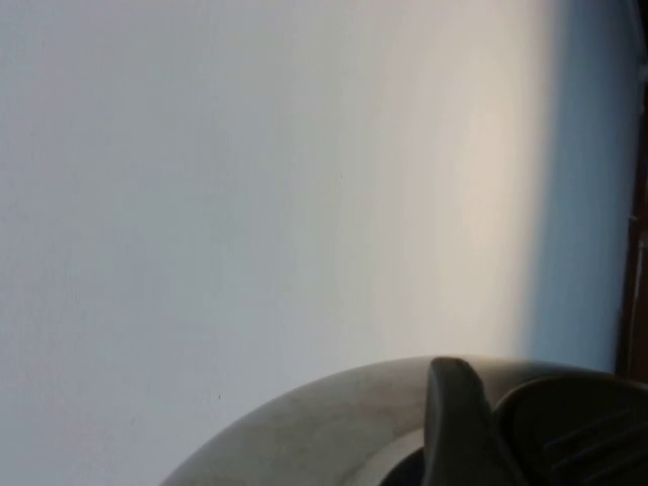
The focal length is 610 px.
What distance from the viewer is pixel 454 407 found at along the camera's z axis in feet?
0.298

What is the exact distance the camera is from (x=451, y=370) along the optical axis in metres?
0.106

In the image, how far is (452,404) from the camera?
92mm
